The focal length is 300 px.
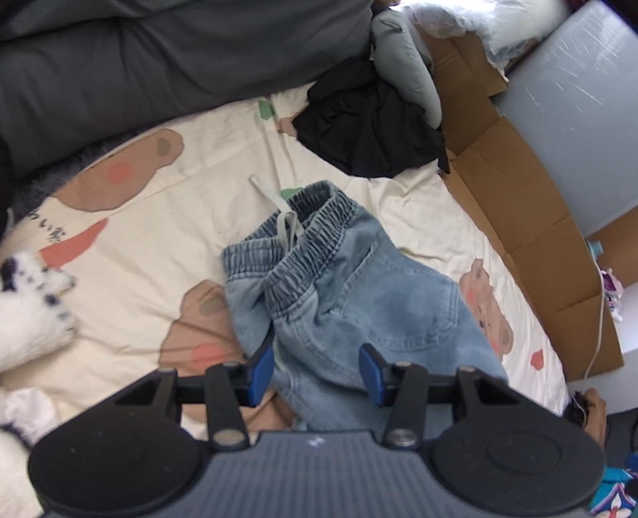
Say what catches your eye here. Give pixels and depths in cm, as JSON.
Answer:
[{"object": "white drawstring", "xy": [282, 205], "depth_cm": 35.0}, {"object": "grey duvet", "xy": [159, 52], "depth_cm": 26.2}, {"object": "cream bear-print sheet", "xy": [167, 238], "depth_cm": 32.5}, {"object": "black garment", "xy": [370, 132], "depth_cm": 46.1}]

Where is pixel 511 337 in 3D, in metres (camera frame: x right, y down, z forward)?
(0.435, 0.134, 0.540)

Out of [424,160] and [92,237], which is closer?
[92,237]

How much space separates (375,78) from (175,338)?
56.9cm

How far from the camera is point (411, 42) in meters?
0.405

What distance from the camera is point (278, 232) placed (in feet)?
1.114

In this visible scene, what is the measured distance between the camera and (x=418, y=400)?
0.075 metres

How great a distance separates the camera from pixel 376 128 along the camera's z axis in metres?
0.466

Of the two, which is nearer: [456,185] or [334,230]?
[334,230]

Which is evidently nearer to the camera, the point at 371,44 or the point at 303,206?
the point at 303,206

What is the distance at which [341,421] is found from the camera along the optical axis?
0.908 feet

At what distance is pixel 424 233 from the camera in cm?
51.7

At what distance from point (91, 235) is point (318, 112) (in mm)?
414

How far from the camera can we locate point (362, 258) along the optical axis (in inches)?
14.53

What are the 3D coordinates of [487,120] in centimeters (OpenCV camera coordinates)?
(43.9, -40.7, 58.0)

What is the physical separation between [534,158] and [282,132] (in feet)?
1.989

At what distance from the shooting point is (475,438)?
0.172 ft

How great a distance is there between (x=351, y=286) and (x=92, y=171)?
40.2cm
